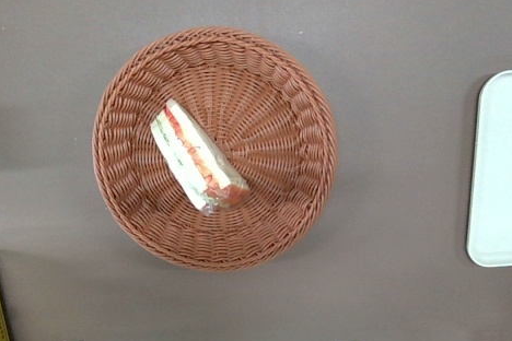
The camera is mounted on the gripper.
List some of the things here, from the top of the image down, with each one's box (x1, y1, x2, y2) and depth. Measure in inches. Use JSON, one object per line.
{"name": "round wicker basket", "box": [93, 27, 336, 270], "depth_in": 21.1}
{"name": "wrapped sandwich", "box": [151, 99, 249, 214], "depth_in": 17.8}

